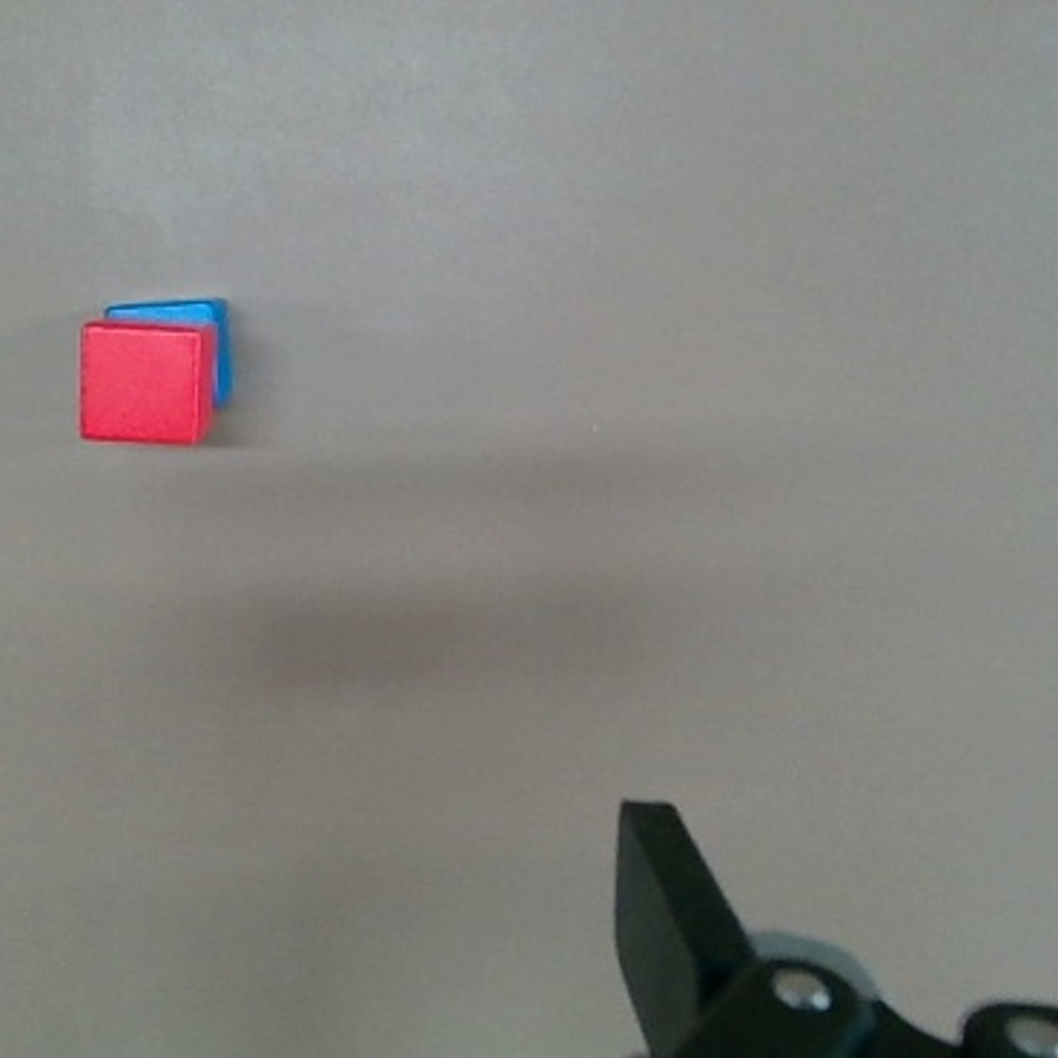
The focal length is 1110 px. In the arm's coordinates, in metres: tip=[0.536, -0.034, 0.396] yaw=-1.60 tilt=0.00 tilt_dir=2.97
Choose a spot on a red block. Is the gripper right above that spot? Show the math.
Red block: pixel (147, 374)
Spot straight below the gripper: (345, 444)
Gap right in the picture: about -0.079 m
Gap up in the picture: about 0.045 m
Picture right, in the arm's axes = (cos(yaw), sin(yaw)) = (cos(-1.60), sin(-1.60)) = (-0.029, -1.000)
Picture up, in the arm's axes = (-sin(yaw), cos(yaw)) = (1.000, -0.029)
Move = gap right * picture right + gap up * picture up = -0.079 * (-0.029, -1.000) + 0.045 * (1.000, -0.029) = (0.047, 0.078) m
Target = tip + move = (0.536, -0.034) + (0.047, 0.078) = (0.583, 0.044) m
Distance to move = sqrt(0.047^2 + 0.078^2) = 0.091 m
Lined up (within 0.02 m)? 0.091 >= 0.02, so no
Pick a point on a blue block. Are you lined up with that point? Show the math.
Blue block: pixel (199, 308)
Spot straight below the gripper: (345, 444)
Gap right in the picture: about -0.065 m
Gap up in the picture: about 0.070 m
Picture right, in the arm's axes = (cos(yaw), sin(yaw)) = (cos(-1.60), sin(-1.60)) = (-0.029, -1.000)
Picture up, in the arm's axes = (-sin(yaw), cos(yaw)) = (1.000, -0.029)
Move = gap right * picture right + gap up * picture up = -0.065 * (-0.029, -1.000) + 0.070 * (1.000, -0.029) = (0.072, 0.063) m
Target = tip + move = (0.536, -0.034) + (0.072, 0.063) = (0.608, 0.029) m
Distance to move = sqrt(0.072^2 + 0.063^2) = 0.096 m
Lined up (within 0.02 m)? 0.096 >= 0.02, so no
